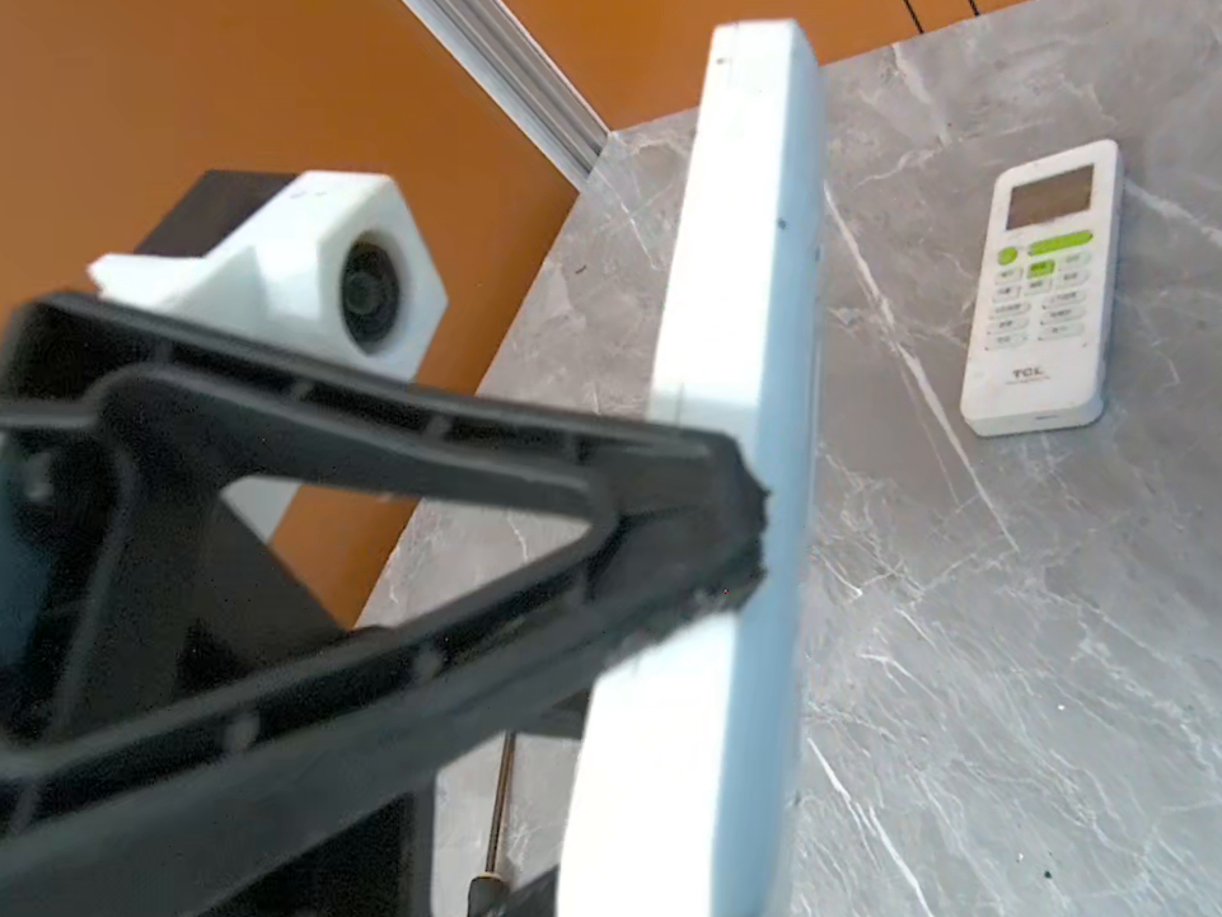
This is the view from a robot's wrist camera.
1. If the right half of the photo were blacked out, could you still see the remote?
no
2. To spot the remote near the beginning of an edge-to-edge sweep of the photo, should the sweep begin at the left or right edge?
right
